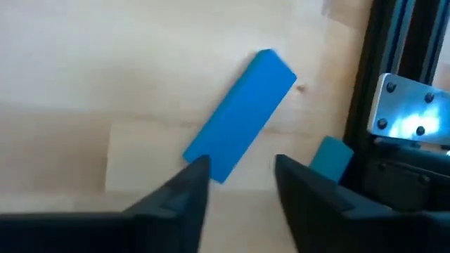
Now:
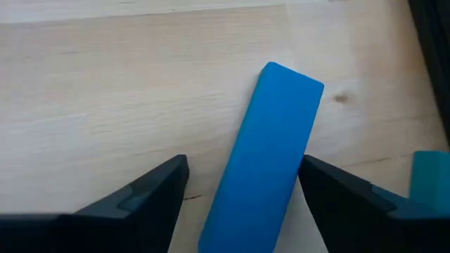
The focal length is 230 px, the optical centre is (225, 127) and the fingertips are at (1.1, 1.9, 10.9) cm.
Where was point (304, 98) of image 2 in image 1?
[279, 84]
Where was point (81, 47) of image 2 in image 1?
out of view
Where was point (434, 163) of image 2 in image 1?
[332, 144]
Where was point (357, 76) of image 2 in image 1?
[315, 77]
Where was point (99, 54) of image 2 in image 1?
out of view
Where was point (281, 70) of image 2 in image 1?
[274, 58]
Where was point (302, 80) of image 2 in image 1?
[284, 71]
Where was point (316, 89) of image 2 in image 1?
[289, 80]
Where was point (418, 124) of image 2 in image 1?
[334, 119]
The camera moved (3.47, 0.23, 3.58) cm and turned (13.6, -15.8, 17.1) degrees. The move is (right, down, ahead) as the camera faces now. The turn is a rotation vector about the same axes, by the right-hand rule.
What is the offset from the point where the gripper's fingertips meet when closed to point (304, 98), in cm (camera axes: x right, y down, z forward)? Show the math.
In image 1: (279, 84)
Lens distortion: small
Without the rotation = (279, 84) rotated by (-13.6, 15.8, -17.1) degrees = (341, 112)
Parallax in x = 341 − 304 = 37 px
Pixels from centre = 341 − 225 = 116 px
Depth = (focal length × move right − pixels from centre × move ahead) ÷ parallax = (230 × 3.47 − 116 × 3.58) ÷ 37 = (798.1 − 415.28) ÷ 37 = 382.82 ÷ 37 = 10.3 cm
Right of the camera = (x − centre x) × depth ÷ focal length = (304 − 225) × 10.3 ÷ 230 = 3.5 cm
Down from the camera = (y − centre y) × depth ÷ focal length = (98 − 127) × 10.3 ÷ 230 = -1.3 cm
Offset = (right, down, depth) − fingertips = (3.5, -1.3, 10.3) − (1.1, 1.9, 10.9) = (2.4, -3.2, -0.6) cm
Between the fingers? no
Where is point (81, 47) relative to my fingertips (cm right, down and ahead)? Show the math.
In image 1: out of view, so can't triangulate
Estimated depth ≈ 10.6 cm
Right of the camera = (x − centre x) × depth ÷ focal length = (81 − 225) × 10.6 ÷ 230 = -6.6 cm
Down from the camera = (y − centre y) × depth ÷ focal length = (47 − 127) × 10.6 ÷ 230 = -3.7 cm
Offset = (right, down, depth) − fingertips = (-6.6, -3.7, 10.6) − (1.1, 1.9, 10.9) = (-7.7, -5.6, -0.3) cm
Between the fingers? no
